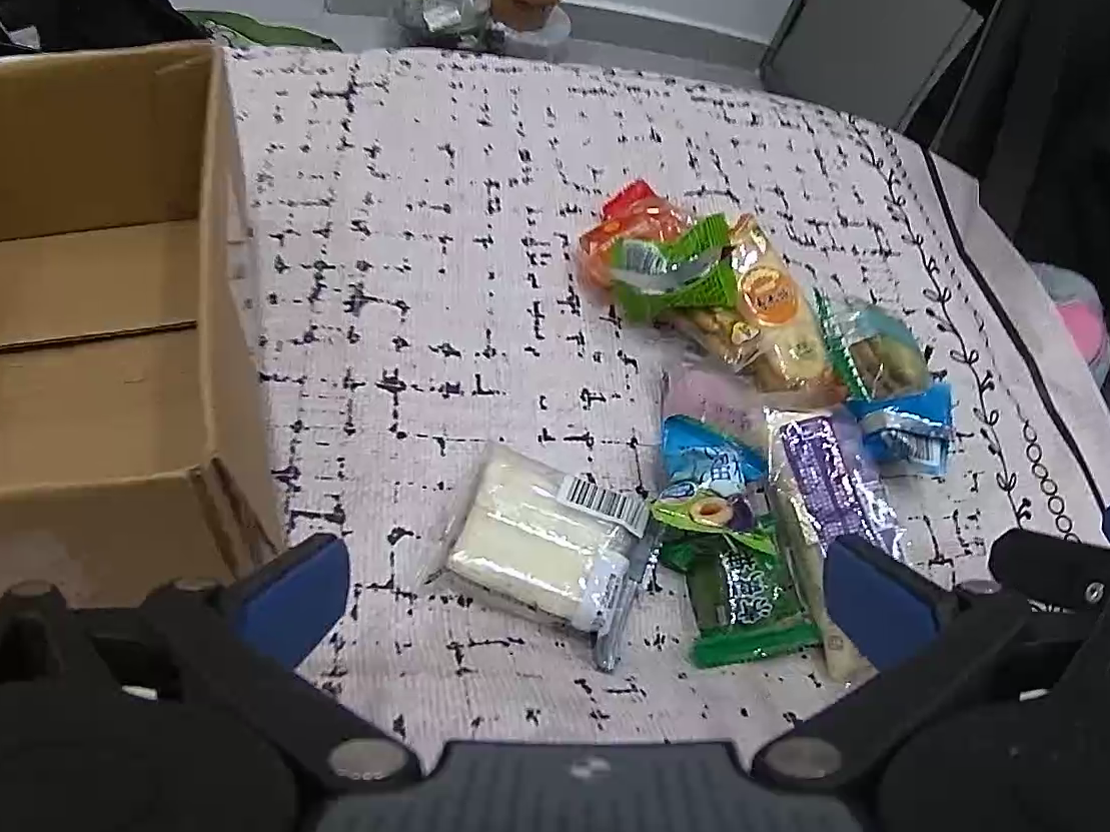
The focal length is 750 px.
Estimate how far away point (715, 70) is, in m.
1.51
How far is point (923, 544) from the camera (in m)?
0.31
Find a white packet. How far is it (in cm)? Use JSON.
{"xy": [534, 546], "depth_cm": 25.4}
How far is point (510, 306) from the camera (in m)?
0.34
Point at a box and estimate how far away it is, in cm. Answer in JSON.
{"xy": [43, 315], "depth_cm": 26.7}
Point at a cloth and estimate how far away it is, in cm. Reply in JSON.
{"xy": [443, 177], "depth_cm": 38.3}
